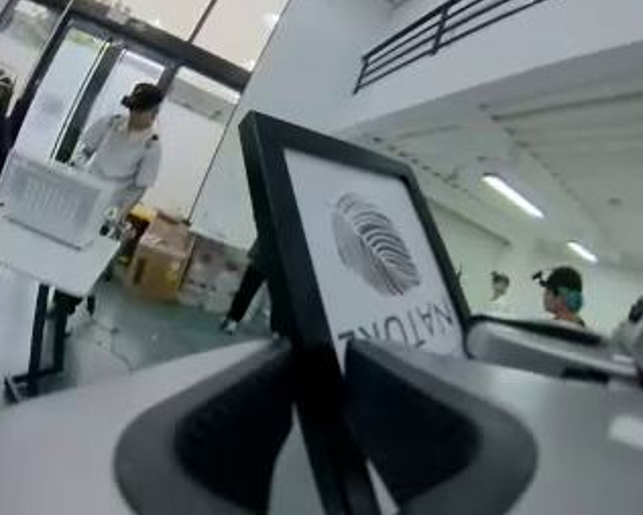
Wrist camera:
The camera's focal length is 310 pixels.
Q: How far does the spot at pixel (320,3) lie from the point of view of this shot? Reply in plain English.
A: Roughly 10.8 ft from the viewpoint.
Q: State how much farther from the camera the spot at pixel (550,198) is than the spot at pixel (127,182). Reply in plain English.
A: It's 5.7 ft farther away.
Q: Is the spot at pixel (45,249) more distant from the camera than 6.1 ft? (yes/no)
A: no
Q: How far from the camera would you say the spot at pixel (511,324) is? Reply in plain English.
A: 0.6 ft.
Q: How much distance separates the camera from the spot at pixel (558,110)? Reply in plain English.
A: 6.0 ft, roughly.
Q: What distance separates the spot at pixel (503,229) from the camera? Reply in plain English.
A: Roughly 17.0 ft.
